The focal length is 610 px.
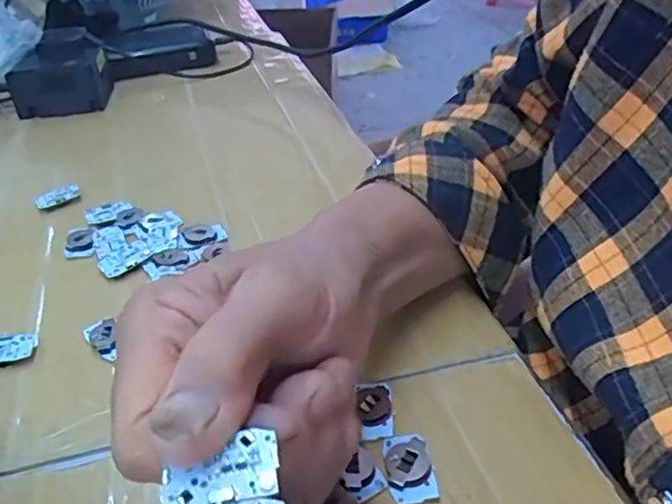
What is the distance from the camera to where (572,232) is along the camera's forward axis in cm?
28.3

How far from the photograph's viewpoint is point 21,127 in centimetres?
51.3

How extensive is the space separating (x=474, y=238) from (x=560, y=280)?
0.045 metres

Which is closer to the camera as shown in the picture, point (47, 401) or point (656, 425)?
point (656, 425)

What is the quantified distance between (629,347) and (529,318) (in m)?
0.106

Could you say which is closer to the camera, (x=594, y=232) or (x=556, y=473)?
(x=556, y=473)

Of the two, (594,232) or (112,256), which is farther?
(112,256)

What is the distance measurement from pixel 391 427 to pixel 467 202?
115 mm

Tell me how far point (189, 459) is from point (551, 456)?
0.531ft

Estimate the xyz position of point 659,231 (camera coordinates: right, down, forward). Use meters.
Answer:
(0.125, -0.008, 0.249)

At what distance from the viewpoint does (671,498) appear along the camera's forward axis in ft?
0.693

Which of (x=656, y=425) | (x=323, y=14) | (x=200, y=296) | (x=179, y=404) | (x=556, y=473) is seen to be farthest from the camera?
(x=323, y=14)

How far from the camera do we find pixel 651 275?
0.249 metres

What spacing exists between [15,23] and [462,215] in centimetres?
41.7

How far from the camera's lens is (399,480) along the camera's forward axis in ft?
0.767

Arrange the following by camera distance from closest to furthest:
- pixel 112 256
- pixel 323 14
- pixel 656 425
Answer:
1. pixel 656 425
2. pixel 112 256
3. pixel 323 14

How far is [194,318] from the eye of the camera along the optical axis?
0.186 meters

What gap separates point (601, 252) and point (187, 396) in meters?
0.191

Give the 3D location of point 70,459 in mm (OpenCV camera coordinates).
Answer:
(-112, 87, 245)

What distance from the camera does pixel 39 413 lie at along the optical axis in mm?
262

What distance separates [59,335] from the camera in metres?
0.299

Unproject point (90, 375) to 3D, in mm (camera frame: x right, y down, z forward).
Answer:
(-117, 59, 280)

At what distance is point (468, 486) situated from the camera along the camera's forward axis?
9.28 inches
